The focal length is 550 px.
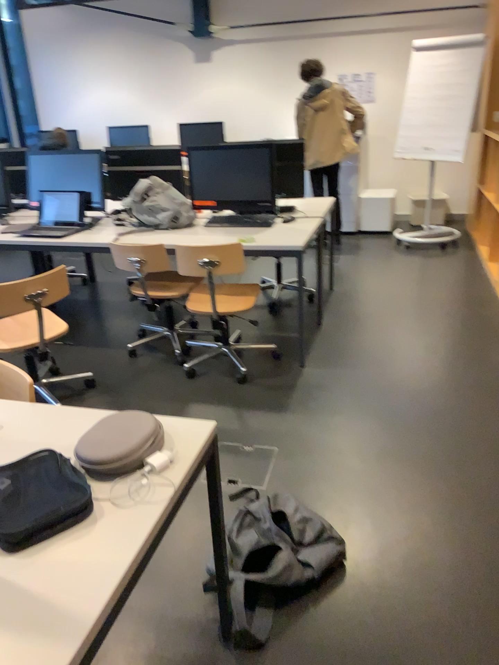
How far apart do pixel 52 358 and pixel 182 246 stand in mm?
1140

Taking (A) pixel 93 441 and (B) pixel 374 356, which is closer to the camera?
(A) pixel 93 441

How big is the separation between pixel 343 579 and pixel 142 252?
2053mm

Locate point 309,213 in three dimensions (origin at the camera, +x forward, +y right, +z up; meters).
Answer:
(3.61, 0.40, 0.73)

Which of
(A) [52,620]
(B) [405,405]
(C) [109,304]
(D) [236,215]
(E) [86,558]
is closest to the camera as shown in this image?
(A) [52,620]

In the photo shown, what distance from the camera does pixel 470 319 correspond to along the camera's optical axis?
369cm

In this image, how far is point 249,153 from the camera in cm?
341

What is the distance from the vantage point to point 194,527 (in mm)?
2029

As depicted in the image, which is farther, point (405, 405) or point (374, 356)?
point (374, 356)

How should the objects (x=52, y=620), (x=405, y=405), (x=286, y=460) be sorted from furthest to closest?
(x=405, y=405) → (x=286, y=460) → (x=52, y=620)

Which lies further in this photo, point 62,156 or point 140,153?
point 140,153

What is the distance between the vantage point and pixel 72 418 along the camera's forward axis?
4.57 feet

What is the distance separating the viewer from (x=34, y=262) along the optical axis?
441cm

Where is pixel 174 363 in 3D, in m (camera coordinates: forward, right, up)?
(3.35, -0.45, -0.23)

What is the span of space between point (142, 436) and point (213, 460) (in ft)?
0.78

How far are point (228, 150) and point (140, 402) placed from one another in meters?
1.63

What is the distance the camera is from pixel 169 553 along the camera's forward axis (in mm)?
1911

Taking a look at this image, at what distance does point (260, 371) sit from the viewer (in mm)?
3172

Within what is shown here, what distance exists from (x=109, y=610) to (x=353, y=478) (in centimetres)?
153

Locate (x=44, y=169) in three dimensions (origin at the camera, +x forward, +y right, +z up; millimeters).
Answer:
(3705, -1370, 1050)

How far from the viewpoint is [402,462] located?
7.66 feet

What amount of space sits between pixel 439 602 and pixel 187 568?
2.66 feet

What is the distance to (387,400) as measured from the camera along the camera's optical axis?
2799mm
